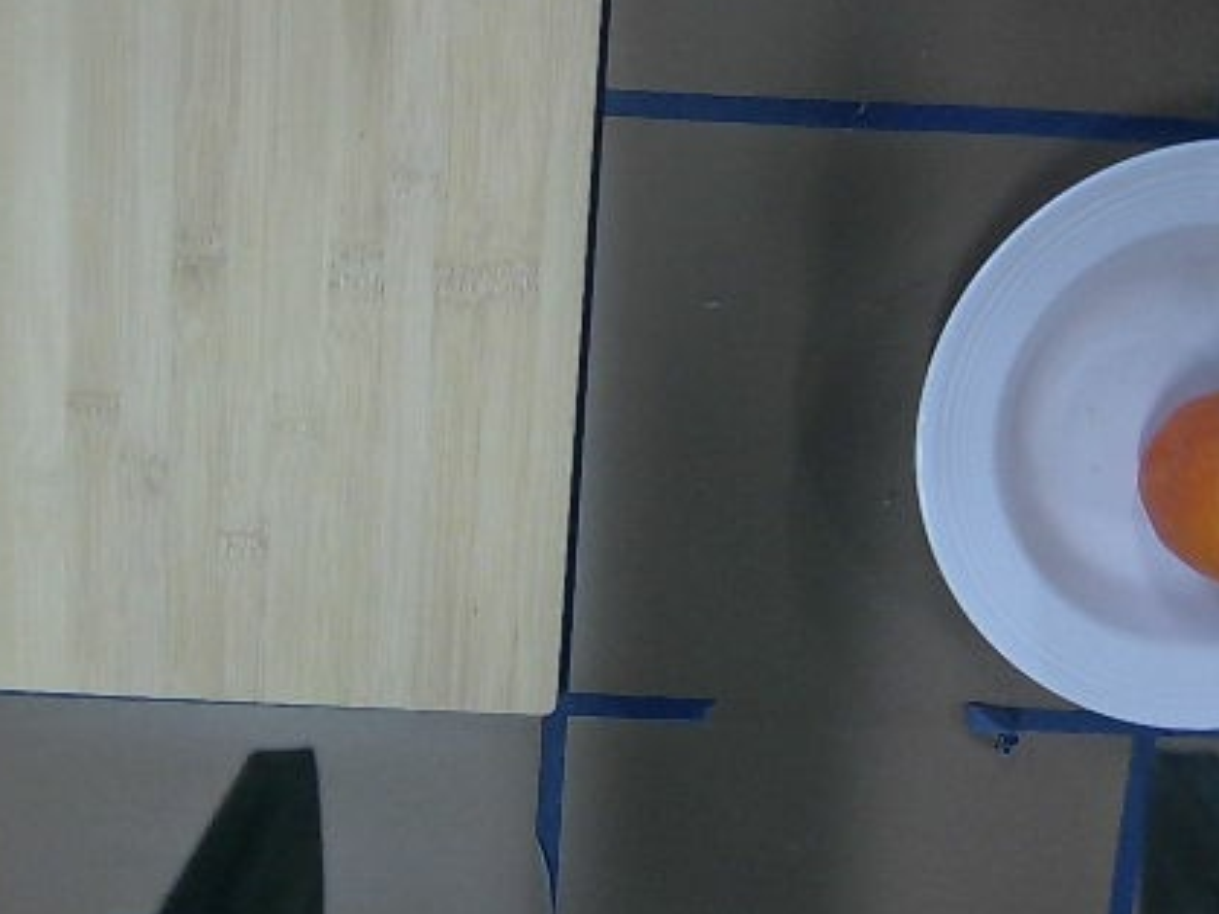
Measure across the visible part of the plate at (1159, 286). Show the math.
Real size ≈ 22.2 cm
Edge pixels: (1210, 144), (1210, 726)
Apparent size = 726 - 144 = 582 px
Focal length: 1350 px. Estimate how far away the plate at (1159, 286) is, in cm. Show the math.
Depth = focal length * real size / apparent size = 1350 * 22.2 / 582 = 51.5 cm
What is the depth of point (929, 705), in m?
0.547
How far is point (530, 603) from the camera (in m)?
0.525
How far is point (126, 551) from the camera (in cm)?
51.9
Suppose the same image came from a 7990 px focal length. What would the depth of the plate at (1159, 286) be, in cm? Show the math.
Depth = focal length * real size / apparent size = 7990 * 22.2 / 582 = 304.8 cm
